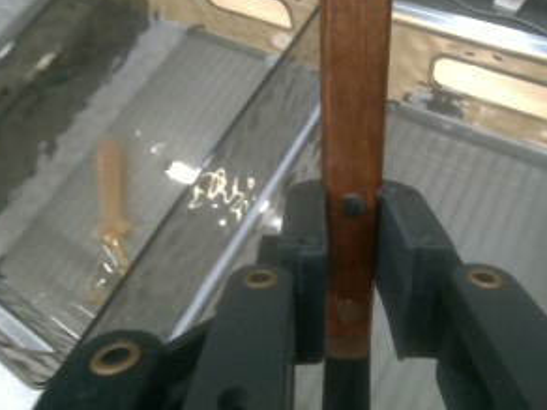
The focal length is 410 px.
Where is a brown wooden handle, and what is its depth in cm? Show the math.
Position in the image: (353, 102)
Edges: (323, 159), (383, 159)
Span in the image = 383 − 323 = 60 px
True span ≈ 1.2 cm
Distance = focal length × true span / span in the image = 410 × 1.2 / 60 = 8.2 cm
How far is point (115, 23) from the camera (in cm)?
30.2
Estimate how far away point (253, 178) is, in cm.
26.4
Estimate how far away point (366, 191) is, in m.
0.082
